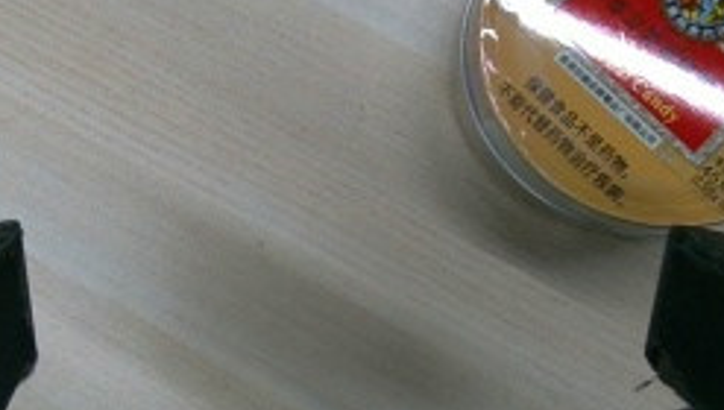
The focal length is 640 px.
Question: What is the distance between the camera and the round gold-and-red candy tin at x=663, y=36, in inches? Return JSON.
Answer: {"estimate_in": 4.9}

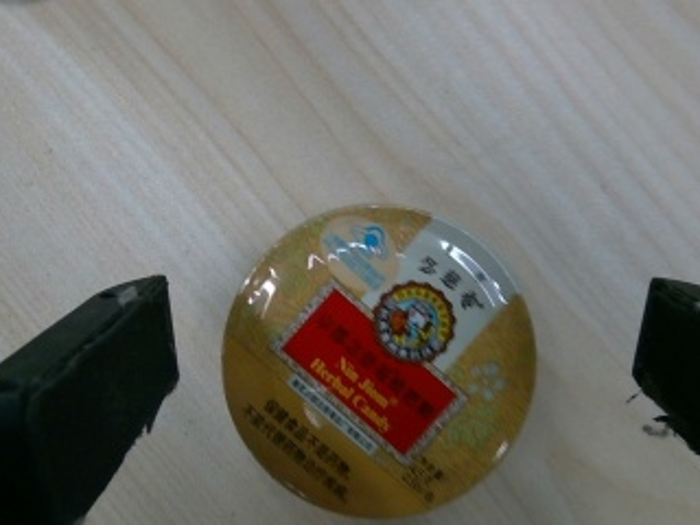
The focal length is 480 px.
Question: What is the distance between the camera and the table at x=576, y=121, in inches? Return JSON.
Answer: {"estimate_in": 4.9}

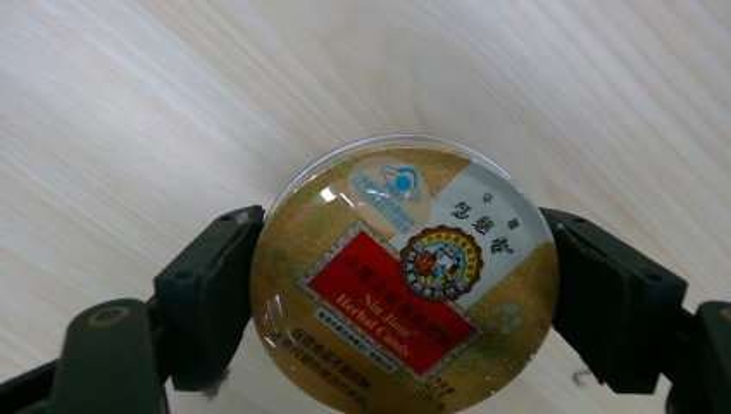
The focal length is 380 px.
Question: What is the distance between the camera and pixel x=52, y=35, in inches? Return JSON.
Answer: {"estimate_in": 4.7}

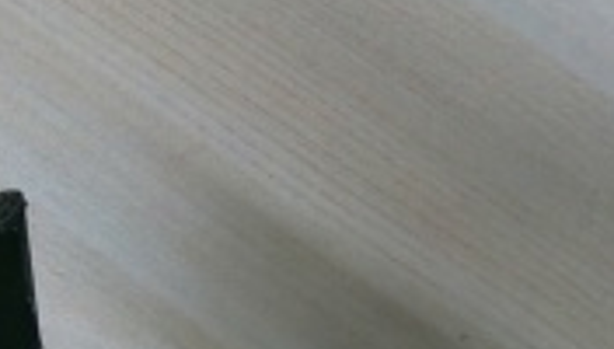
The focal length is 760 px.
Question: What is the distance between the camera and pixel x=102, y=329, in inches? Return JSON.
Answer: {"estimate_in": 5.8}

